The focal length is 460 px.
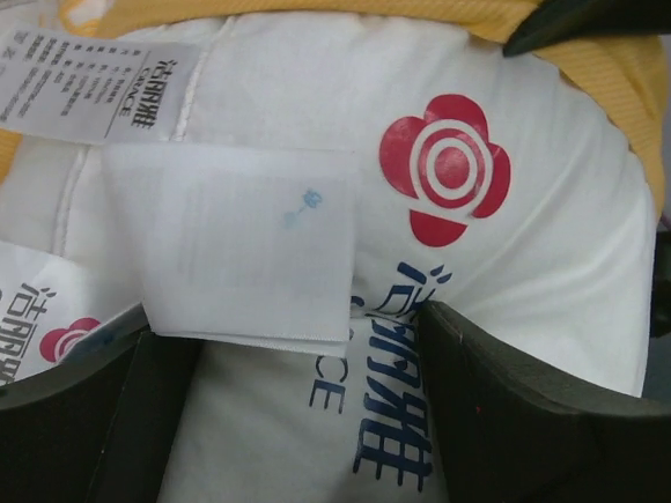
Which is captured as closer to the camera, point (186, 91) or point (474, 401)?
point (474, 401)

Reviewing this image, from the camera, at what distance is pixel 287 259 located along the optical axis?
0.09 metres

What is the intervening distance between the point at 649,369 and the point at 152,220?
0.64 metres

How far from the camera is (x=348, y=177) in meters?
0.10

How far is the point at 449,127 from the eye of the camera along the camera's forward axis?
12.9 cm

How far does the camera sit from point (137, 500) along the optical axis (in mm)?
96

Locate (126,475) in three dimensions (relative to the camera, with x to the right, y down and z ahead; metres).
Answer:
(-0.043, 0.046, 0.091)

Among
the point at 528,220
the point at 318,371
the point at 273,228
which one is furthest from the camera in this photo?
the point at 528,220

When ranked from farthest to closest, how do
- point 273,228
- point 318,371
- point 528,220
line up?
point 528,220 > point 318,371 > point 273,228

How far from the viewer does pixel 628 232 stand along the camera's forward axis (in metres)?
0.16

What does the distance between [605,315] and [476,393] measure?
0.279ft

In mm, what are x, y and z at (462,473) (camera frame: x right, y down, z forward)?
(29, 51, 104)

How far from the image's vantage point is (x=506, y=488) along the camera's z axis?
0.257ft

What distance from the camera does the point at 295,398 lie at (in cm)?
11.2

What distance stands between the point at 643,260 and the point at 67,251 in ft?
0.61

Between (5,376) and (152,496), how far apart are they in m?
0.05

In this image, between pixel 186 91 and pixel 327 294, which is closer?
pixel 327 294

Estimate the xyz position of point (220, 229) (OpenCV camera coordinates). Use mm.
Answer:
(-24, -4, 92)

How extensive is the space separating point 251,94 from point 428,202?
57mm

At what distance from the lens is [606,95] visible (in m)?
0.16

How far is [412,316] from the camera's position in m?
0.13

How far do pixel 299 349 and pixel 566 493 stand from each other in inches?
2.05
